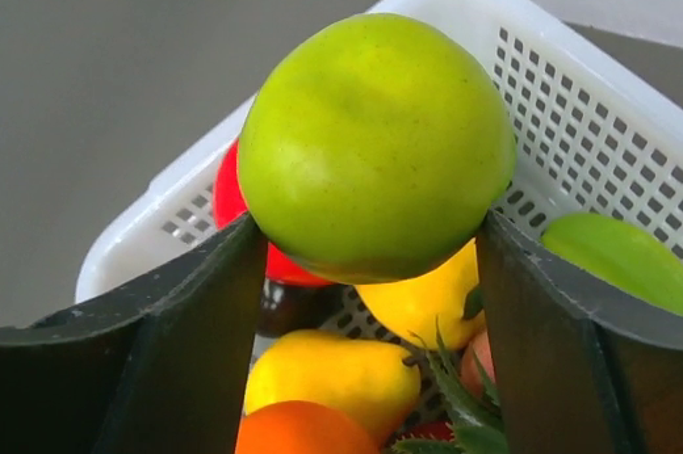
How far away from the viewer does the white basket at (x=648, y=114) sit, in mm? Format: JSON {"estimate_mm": 207}
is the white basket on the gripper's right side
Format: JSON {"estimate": true}
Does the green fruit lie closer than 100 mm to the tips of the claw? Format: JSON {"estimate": true}
